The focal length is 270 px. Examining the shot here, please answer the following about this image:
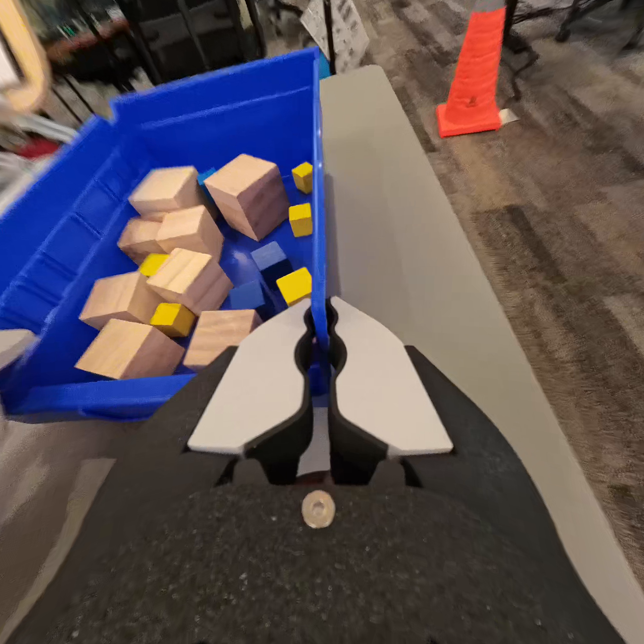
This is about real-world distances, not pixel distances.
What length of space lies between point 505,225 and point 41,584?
140.0cm

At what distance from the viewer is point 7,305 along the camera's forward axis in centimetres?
16.8

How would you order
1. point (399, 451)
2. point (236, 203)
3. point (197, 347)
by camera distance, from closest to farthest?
point (399, 451) → point (197, 347) → point (236, 203)

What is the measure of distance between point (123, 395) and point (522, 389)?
0.733 ft

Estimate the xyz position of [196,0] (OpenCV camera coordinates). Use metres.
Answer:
(-0.519, -1.332, 1.118)

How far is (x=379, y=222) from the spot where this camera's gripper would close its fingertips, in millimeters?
150

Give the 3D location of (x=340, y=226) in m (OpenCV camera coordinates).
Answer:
(0.018, -0.092, 0.262)

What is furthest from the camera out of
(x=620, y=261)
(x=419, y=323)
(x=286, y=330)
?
(x=620, y=261)

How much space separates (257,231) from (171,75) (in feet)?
5.47

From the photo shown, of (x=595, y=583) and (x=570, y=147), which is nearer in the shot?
(x=595, y=583)

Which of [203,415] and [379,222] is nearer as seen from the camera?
[203,415]

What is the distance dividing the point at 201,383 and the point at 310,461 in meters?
0.11

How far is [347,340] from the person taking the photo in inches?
3.83

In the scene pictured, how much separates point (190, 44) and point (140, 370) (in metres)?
1.72

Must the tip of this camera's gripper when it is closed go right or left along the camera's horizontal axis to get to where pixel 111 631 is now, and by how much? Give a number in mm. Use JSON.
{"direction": "left", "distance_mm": 28}

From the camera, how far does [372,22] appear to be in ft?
8.92

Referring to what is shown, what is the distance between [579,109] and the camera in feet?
4.43

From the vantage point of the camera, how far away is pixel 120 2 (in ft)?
3.64

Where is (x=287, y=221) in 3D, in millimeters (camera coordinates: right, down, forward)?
(-35, -103, 276)

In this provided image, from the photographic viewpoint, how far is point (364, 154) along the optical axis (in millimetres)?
317

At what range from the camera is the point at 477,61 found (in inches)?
48.90

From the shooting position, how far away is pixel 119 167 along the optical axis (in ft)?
0.85

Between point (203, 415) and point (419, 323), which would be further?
point (419, 323)

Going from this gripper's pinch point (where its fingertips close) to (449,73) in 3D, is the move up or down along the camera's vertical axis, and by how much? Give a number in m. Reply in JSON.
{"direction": "up", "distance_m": 1.657}

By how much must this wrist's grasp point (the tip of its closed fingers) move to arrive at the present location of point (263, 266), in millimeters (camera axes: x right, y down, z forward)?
(-45, -34, 69)

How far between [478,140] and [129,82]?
2760 millimetres

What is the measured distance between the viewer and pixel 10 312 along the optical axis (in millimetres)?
169
